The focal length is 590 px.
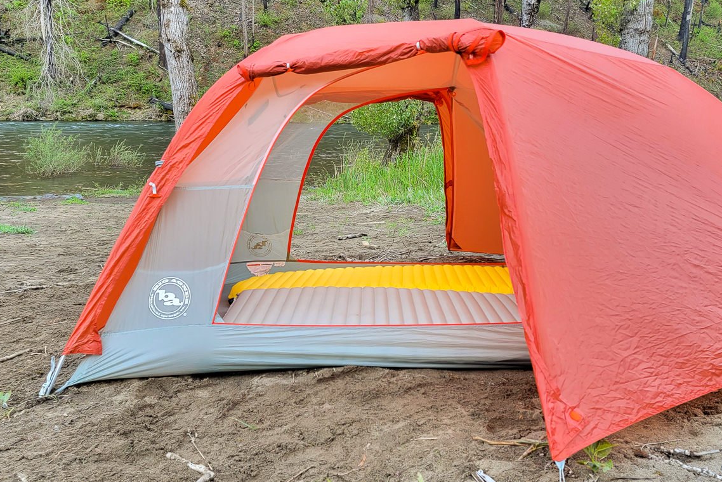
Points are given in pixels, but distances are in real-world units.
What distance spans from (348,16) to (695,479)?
9865 mm

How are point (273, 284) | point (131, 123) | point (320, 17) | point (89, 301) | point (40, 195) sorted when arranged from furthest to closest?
point (320, 17)
point (131, 123)
point (40, 195)
point (273, 284)
point (89, 301)

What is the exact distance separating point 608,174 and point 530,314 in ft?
2.39

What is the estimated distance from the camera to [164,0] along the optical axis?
5.30 m

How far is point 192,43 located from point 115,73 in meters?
3.10

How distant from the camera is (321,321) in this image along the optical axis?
3.01m

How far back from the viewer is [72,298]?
3959 millimetres

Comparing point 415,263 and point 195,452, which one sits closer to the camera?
point 195,452

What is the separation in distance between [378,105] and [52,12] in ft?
24.2

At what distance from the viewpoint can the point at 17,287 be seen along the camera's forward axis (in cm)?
412

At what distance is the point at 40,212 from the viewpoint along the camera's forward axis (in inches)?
279

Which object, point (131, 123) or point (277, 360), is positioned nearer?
point (277, 360)

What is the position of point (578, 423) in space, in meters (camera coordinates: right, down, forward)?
(0.76, 0.64, 2.05)

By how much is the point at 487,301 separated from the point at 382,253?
184 cm

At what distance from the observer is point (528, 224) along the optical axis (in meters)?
2.29

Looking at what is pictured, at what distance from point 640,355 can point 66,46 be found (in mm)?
12632

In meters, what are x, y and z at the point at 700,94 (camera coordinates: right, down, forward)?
(1.86, -0.80, 3.14)

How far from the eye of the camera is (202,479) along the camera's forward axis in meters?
2.14

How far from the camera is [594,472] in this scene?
2.04m

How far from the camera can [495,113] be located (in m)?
2.47

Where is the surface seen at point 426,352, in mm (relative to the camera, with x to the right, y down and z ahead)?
(321, 542, 2853)

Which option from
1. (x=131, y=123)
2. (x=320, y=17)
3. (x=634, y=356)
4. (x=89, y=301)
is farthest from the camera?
(x=320, y=17)

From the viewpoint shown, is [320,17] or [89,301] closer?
[89,301]
